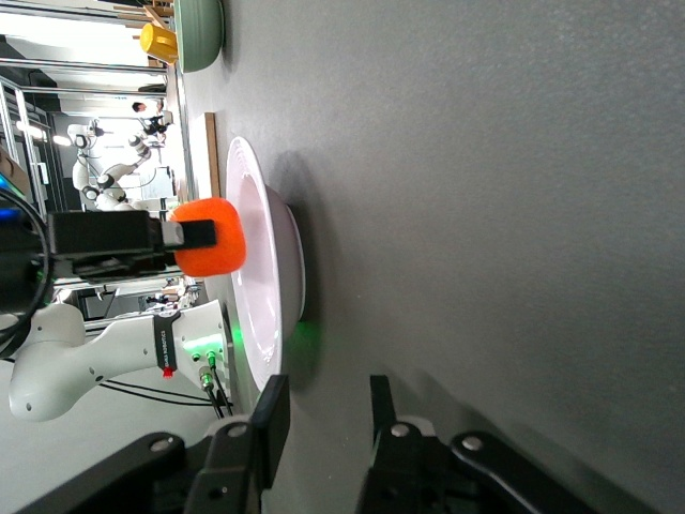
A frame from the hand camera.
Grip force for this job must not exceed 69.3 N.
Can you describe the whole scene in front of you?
A grey tabletop fills much of the view, which appears turned on its side, with a pale pink bowl standing on it and a green bowl and a yellow cup near the edge of the image. Another robot arm holds a bright orange object by the pink bowl. More white robot arms and metal framing are visible in the background.
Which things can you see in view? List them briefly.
Pale pink bowl, orange object, green bowl, yellow cup, robot arms, grey table
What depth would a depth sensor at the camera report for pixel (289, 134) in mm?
321 millimetres
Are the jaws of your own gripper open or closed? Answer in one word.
Open
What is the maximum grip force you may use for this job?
The maximum grip force I may use is 69.3 N.
